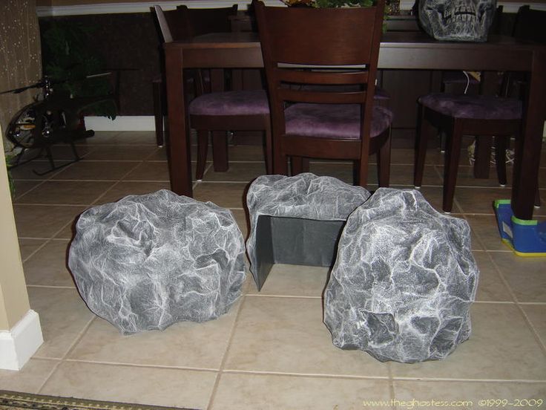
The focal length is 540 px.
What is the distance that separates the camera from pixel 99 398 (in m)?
1.29

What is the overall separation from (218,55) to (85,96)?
1.85 meters

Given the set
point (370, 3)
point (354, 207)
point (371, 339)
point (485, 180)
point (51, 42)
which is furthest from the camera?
point (51, 42)

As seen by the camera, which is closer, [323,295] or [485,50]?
[323,295]

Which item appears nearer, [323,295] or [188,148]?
[323,295]

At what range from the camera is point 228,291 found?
5.36ft

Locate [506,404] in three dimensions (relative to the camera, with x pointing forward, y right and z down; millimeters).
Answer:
(1253, 538, 460)

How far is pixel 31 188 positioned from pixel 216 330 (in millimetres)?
1704

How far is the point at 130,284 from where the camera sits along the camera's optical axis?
57.9 inches

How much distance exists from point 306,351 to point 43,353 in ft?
2.31

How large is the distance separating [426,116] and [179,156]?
119cm

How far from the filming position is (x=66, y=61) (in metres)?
3.54

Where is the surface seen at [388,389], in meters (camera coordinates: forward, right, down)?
(1.31, 0.28, 0.44)

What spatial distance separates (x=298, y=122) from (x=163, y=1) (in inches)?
92.4

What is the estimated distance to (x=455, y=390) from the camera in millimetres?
1304

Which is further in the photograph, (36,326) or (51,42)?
(51,42)

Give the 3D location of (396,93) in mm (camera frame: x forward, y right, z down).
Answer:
(3367, 766, -688)

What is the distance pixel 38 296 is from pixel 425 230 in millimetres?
1224

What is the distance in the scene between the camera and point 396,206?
1457 mm

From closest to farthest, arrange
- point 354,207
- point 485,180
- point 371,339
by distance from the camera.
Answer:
point 371,339, point 354,207, point 485,180

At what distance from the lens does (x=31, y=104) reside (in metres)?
3.04

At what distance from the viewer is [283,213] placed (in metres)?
1.72

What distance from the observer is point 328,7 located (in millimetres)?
2184
